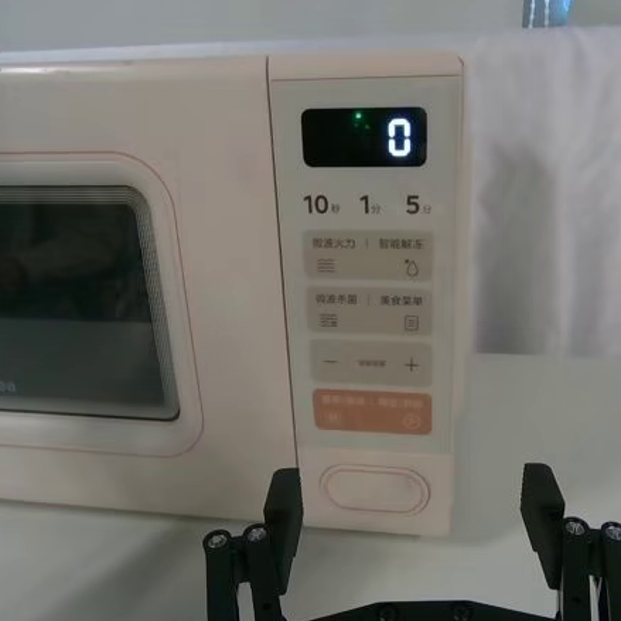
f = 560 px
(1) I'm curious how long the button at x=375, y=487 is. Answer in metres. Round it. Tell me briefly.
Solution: Probably 0.06m.
